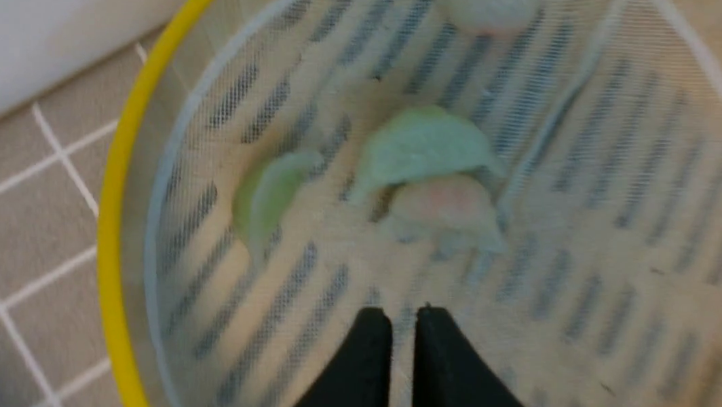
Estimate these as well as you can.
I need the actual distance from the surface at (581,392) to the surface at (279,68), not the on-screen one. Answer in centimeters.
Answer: 16.5
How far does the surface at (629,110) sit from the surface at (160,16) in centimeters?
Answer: 19.8
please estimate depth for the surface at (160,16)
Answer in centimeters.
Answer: 26.0
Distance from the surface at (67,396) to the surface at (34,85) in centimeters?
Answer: 12.2
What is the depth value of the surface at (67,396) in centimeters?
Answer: 23.8
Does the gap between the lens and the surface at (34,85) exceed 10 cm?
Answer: yes
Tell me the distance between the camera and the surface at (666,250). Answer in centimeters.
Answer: 23.7
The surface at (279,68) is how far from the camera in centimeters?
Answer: 23.4
